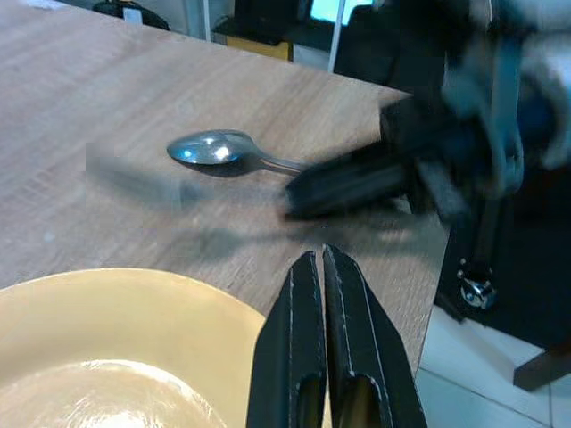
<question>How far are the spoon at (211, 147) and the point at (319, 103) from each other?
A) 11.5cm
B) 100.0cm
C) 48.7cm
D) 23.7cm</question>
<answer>A)</answer>
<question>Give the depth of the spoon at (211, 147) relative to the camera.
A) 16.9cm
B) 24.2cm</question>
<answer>B)</answer>
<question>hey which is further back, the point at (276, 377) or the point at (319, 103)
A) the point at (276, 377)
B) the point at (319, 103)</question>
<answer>B)</answer>
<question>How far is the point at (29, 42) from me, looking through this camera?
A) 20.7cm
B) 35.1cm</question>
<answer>B)</answer>
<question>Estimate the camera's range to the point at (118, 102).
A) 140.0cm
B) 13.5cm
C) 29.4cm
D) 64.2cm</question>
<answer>C)</answer>
